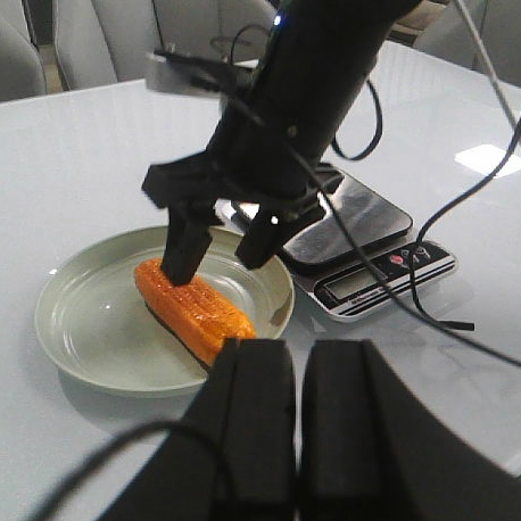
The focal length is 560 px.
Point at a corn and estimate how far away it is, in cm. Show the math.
Location: (193, 309)
Edge pixels: (168, 328), (211, 287)
Size in the image = √((211 − 168)² + (328 − 287)²) = 59 px
Physical size ≈ 4.4 cm
Distance from the camera = focal length × physical size ÷ size in the image = 560 × 4.4 ÷ 59 = 41.8 cm
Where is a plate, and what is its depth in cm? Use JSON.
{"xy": [98, 330], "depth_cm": 43.3}
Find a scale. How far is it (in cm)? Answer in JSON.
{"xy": [323, 264], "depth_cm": 47.3}
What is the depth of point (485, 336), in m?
0.461
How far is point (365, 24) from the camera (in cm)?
29.0
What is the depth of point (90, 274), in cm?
47.6
